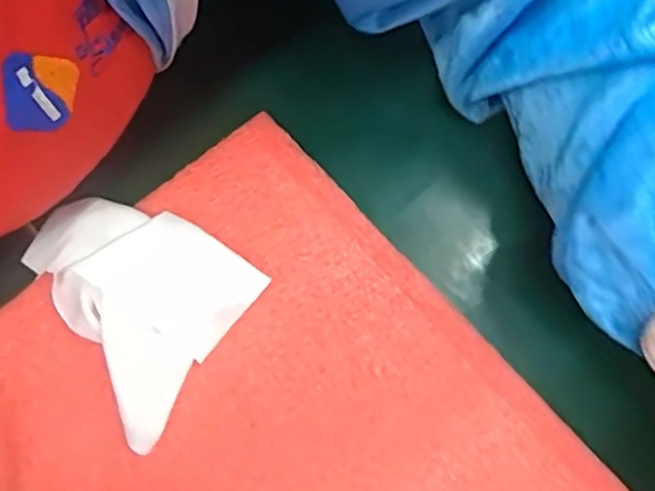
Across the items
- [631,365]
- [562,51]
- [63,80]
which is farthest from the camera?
[631,365]

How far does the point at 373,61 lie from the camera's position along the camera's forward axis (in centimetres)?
32.6

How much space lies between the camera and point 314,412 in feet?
0.869

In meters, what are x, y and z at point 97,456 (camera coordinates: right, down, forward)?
(-0.086, 0.078, 0.254)

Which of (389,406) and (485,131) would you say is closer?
(389,406)

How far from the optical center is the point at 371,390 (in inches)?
10.59

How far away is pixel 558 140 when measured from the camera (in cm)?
27.1

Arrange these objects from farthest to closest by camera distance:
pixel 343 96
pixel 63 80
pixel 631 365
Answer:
pixel 343 96 → pixel 631 365 → pixel 63 80

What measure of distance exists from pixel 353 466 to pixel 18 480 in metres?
0.123

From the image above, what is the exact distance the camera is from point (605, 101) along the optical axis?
0.252 metres

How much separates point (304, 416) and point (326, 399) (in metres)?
0.011

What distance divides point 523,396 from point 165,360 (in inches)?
5.42

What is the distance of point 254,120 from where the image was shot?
0.987 ft

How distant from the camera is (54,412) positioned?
25.7 centimetres

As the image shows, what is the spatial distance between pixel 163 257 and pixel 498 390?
13.9 centimetres

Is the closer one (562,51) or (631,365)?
(562,51)

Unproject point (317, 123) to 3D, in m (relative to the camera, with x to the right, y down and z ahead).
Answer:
(-0.005, -0.058, 0.330)

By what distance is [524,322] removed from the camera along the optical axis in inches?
11.89

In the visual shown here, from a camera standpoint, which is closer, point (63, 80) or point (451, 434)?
point (63, 80)

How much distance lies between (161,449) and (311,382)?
6.2 cm

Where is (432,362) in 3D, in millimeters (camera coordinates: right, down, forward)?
(40, 46, 274)

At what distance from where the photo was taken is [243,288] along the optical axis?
271 millimetres

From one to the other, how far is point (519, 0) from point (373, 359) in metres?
0.142
